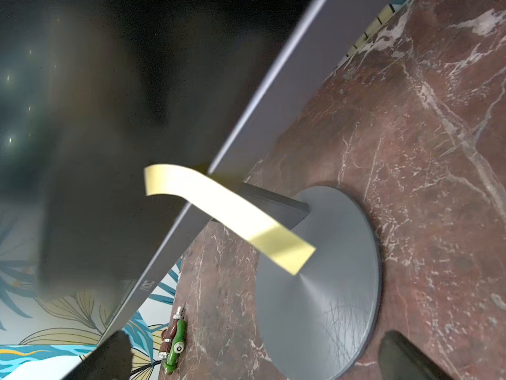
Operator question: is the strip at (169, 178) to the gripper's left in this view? yes
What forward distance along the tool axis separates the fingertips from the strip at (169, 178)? 40 millimetres
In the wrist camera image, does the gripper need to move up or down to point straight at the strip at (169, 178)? up
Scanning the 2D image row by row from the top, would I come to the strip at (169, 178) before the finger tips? yes
